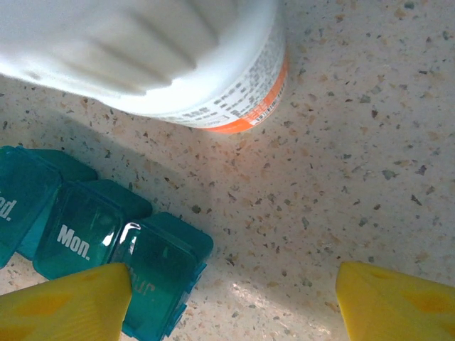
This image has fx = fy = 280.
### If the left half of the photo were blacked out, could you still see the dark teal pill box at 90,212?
no

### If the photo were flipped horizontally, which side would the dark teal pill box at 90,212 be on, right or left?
right

